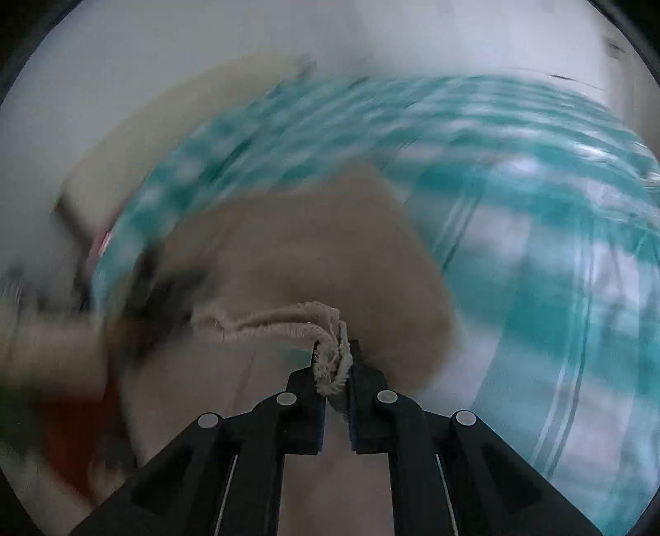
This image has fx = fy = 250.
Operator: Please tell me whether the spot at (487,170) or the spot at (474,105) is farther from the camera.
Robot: spot at (474,105)
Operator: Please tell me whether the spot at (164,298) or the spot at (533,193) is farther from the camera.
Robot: spot at (164,298)
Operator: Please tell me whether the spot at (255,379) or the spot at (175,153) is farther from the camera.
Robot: spot at (175,153)
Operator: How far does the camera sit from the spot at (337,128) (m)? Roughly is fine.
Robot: 0.72
